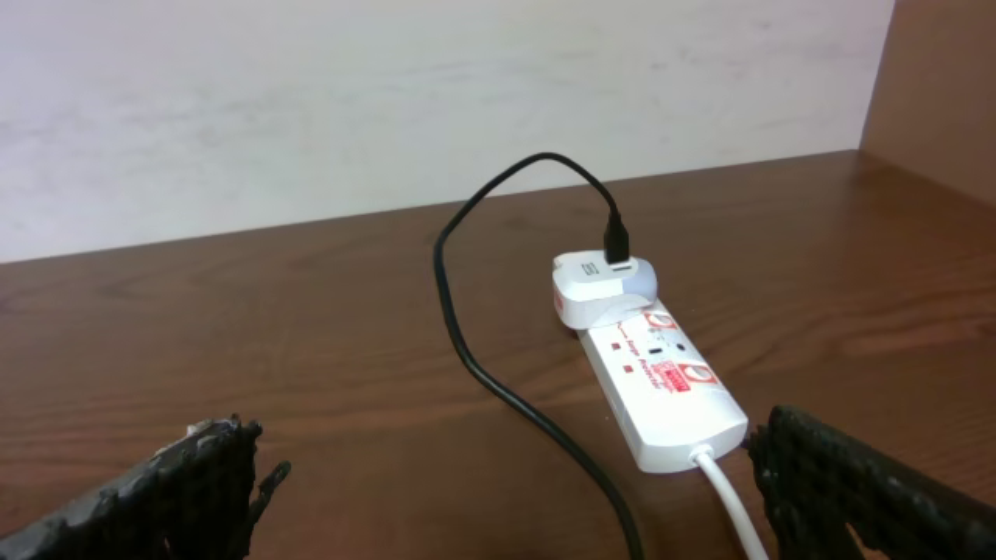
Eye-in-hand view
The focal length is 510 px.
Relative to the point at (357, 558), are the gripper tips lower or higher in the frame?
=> higher
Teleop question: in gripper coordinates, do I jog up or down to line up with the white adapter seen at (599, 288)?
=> down
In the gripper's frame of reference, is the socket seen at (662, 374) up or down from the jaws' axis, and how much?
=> 0.105 meters down
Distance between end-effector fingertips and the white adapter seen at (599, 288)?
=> about 0.256 meters
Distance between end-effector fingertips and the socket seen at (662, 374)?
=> about 0.229 meters
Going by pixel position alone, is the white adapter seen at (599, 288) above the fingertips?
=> yes
